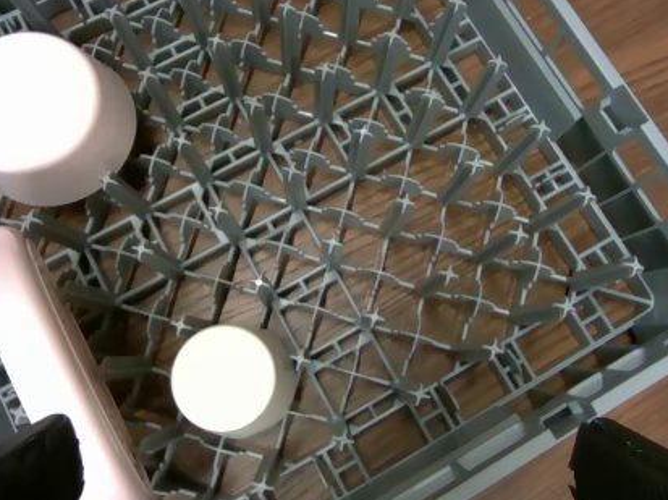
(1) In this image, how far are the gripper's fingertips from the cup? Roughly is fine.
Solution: The cup lies roughly 203 mm from the fingertips.
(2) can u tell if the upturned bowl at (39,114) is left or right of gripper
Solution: Relative to the end effector, the upturned bowl falls on the left.
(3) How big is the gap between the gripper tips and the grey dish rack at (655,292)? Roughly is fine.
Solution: The grey dish rack lies roughly 383 mm from the fingertips.
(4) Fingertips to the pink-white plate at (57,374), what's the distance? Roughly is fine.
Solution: The Euclidean distance from the gripper fingertips to the pink-white plate is 163 mm.
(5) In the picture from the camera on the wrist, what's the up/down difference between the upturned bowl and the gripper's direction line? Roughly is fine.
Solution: The gripper-frame vertical offset from the gripper line to the upturned bowl comes out to 16 mm up.
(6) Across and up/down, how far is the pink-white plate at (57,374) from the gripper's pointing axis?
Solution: To center the pink-white plate at (57,374) on the tool axis, the gripper moves 111 mm left and 62 mm down.
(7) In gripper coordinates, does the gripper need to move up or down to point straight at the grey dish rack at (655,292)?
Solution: For pointing at the grey dish rack at (655,292), the required vertical shift in the gripper frame is down.
